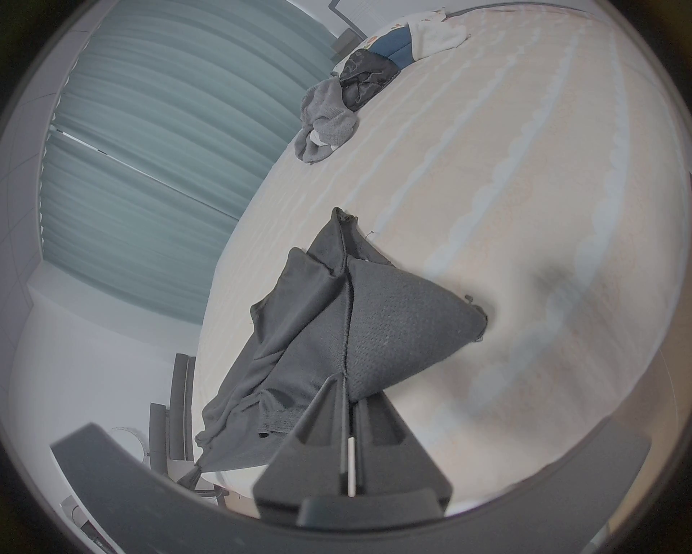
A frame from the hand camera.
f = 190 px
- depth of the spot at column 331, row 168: 30.5 centimeters
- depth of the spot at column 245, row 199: 141.1 centimeters
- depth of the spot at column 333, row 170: 29.5 centimeters
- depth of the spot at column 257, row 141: 115.9 centimeters
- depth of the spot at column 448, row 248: 11.7 centimeters
